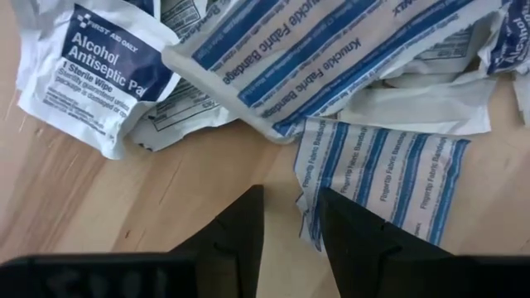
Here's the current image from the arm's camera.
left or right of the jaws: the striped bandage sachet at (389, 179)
Right!

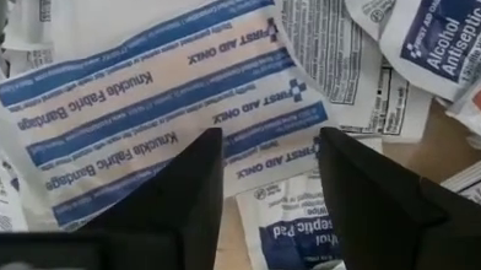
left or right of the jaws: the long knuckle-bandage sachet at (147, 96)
Left!

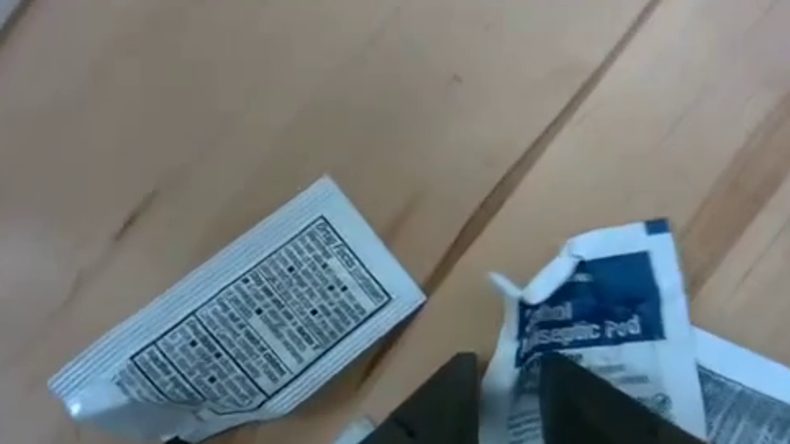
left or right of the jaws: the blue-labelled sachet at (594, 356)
Right!

